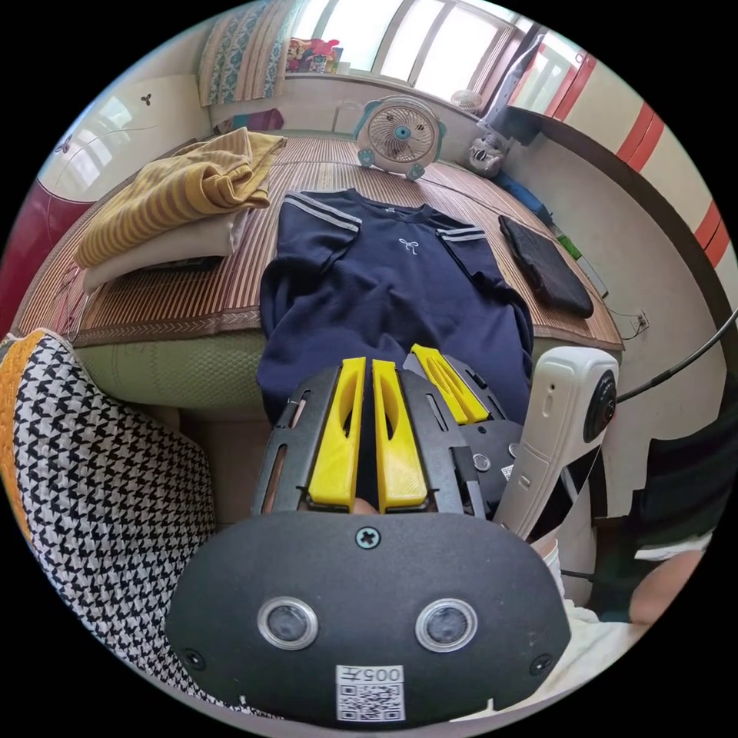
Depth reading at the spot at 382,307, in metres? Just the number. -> 0.305
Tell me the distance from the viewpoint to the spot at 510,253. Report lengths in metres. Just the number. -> 0.511
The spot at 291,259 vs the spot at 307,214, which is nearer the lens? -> spot at 291,259
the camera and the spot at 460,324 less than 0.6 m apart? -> Yes
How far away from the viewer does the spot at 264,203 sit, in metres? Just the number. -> 0.239
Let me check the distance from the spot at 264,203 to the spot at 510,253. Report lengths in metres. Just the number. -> 0.645
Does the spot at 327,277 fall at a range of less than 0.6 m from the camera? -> Yes
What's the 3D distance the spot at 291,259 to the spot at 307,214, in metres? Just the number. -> 0.165
